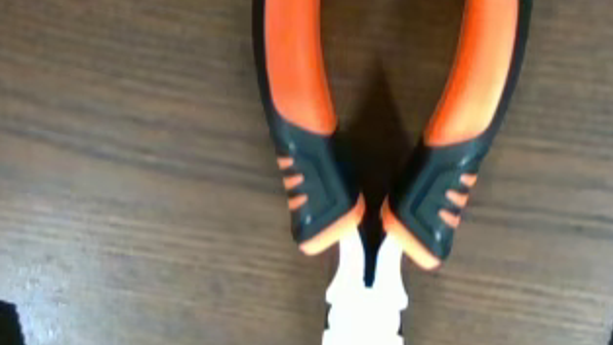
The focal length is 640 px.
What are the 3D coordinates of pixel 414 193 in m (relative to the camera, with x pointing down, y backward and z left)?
(0.004, -0.132, -0.022)

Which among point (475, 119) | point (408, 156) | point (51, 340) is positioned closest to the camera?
point (475, 119)

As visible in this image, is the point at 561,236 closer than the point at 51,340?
Yes

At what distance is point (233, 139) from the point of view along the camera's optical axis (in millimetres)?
149

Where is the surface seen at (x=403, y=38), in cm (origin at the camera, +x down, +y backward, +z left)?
(-2.9, -13.6, -2.1)

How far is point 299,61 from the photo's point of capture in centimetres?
12.4

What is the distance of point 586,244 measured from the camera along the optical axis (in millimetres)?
149

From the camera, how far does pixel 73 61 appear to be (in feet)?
0.482

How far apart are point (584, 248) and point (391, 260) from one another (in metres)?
0.047

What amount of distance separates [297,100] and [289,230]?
0.041m

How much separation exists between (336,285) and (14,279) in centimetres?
8.7

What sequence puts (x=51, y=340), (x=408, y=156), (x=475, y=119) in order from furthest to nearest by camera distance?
(x=51, y=340)
(x=408, y=156)
(x=475, y=119)

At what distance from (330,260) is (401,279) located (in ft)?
0.074

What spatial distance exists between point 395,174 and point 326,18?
3.9 cm

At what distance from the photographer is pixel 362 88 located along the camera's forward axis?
0.141 meters

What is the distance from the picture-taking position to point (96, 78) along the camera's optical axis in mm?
148

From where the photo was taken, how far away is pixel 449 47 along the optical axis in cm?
13.6

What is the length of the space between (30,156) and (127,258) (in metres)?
0.035

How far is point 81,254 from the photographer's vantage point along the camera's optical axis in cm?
16.5

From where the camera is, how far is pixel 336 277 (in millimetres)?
144

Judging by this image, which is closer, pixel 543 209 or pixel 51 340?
pixel 543 209

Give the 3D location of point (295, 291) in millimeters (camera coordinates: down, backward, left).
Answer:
(29, -162, 3)

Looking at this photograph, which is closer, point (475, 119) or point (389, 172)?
point (475, 119)
